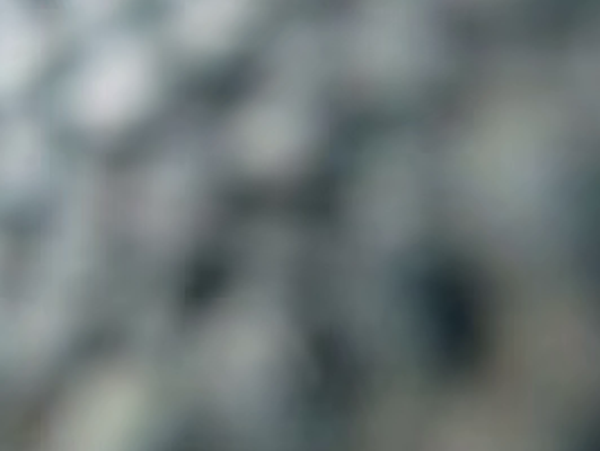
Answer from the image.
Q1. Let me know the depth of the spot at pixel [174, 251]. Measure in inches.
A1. 2.6 inches.

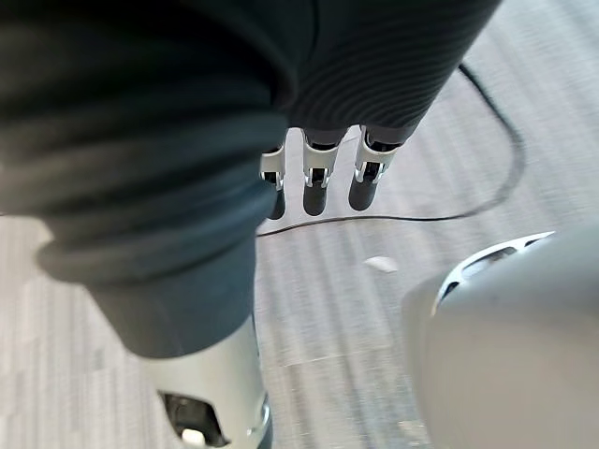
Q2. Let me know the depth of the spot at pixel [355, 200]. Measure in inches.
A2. 8.0 inches.

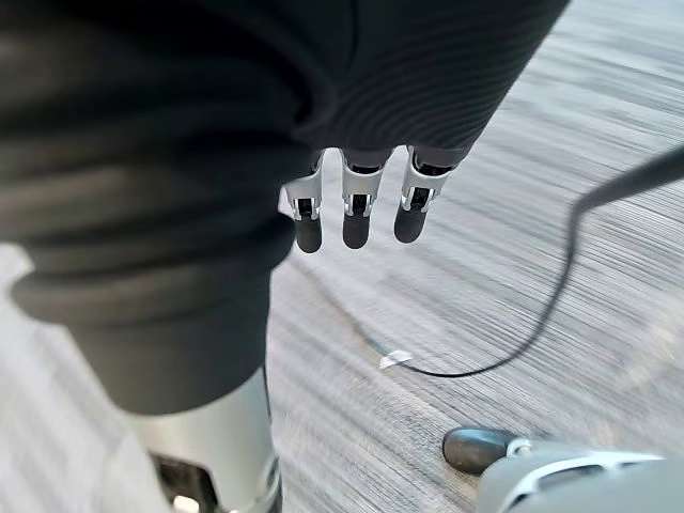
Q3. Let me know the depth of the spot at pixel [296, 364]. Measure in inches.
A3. 23.9 inches.

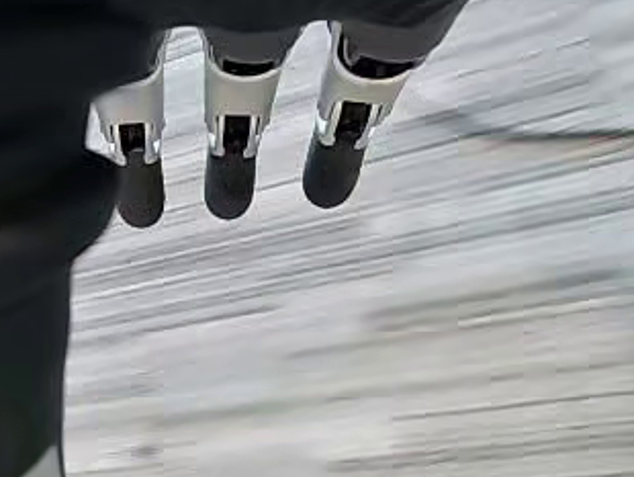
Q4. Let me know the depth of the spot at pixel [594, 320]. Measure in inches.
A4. 21.6 inches.

